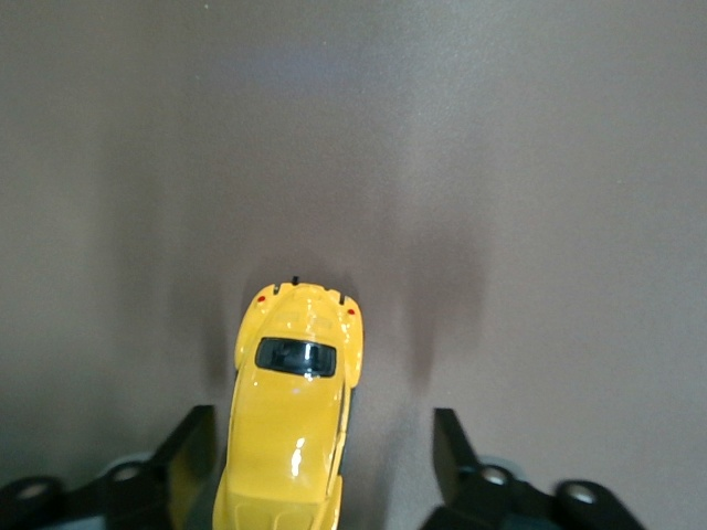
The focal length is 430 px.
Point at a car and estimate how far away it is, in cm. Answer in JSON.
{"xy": [298, 353], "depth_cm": 14.1}
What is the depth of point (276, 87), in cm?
15.8
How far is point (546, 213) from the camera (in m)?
0.17
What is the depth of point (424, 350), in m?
0.17
